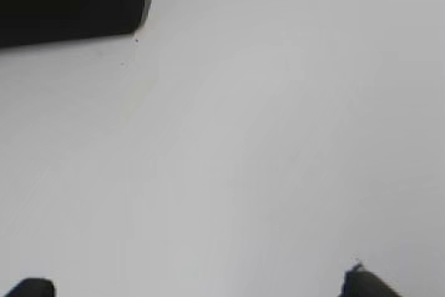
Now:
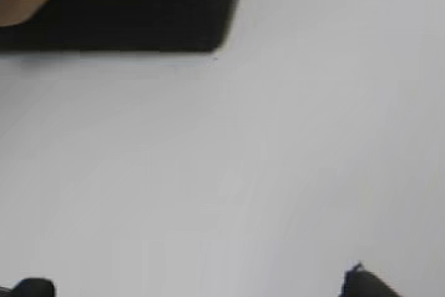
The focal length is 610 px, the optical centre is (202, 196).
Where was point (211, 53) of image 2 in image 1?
[131, 35]
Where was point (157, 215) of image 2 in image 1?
[97, 204]
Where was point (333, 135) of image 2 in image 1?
[260, 101]
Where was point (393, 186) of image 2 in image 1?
[323, 143]
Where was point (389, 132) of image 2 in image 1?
[314, 92]
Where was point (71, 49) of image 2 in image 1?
out of view
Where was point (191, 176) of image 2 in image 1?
[126, 161]
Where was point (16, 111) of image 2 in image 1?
out of view
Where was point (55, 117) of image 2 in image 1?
out of view
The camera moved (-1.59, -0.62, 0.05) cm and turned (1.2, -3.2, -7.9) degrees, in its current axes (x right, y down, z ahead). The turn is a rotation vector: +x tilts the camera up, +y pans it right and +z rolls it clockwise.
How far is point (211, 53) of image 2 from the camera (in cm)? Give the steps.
Match in image 1: (131, 35)
Lens distortion: small
Corrected for the turn = (131, 35) rotated by (-1.2, 3.2, 7.9) degrees = (187, 43)
Shift in x = 187 - 211 = -24 px
Pixels from centre = 187 - 202 = -15 px
Depth = (focal length * move right - pixels from centre * move ahead) / shift = (610 * (-1.59) - (-15) * 0.05) / (-24) = (-969.9 - (-0.75)) / (-24) = -969.15 / (-24) = 40.4 cm
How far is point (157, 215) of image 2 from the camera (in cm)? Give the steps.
Match in image 1: (97, 204)
Lens distortion: small
Corrected for the turn = (97, 204) rotated by (-1.2, 3.2, 7.9) degrees = (131, 205)
Shift in x = 131 - 157 = -26 px
Pixels from centre = 131 - 202 = -71 px
Depth = (focal length * move right - pixels from centre * move ahead) / shift = (610 * (-1.59) - (-71) * 0.05) / (-26) = (-969.9 - (-3.55)) / (-26) = -966.35 / (-26) = 37.2 cm
